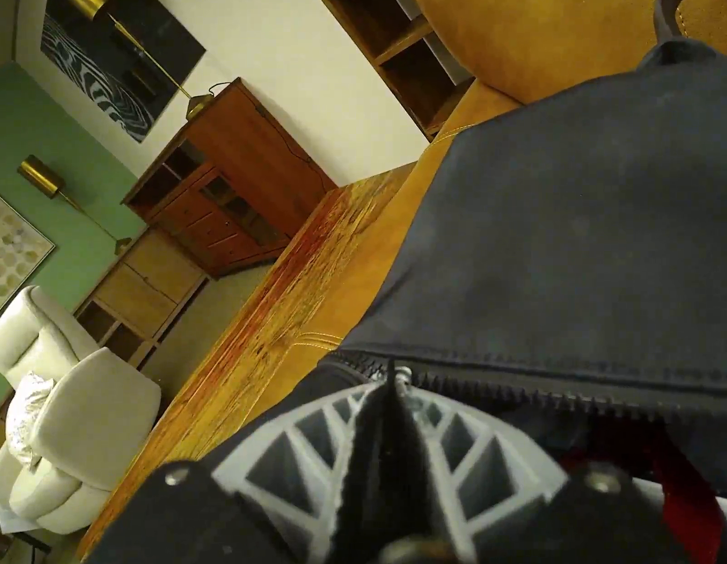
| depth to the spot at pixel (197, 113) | 216.1 centimeters |
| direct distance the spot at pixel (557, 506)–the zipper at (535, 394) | 3.2 centimeters |
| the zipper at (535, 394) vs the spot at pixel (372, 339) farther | the spot at pixel (372, 339) |
